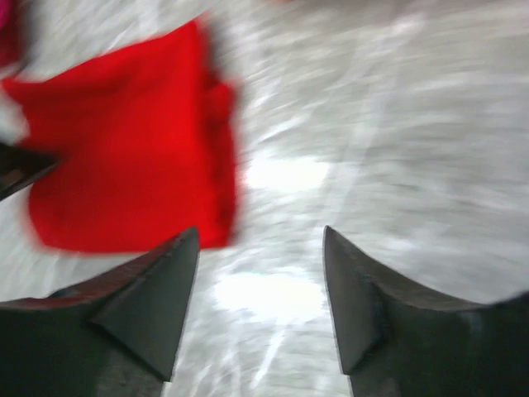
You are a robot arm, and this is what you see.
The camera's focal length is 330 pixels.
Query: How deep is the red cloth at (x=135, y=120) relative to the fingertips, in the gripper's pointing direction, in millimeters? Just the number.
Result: 195
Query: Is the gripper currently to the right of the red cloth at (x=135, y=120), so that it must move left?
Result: yes
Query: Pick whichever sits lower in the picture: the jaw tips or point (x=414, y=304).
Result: point (x=414, y=304)
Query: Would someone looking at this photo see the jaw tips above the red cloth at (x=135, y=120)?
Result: no
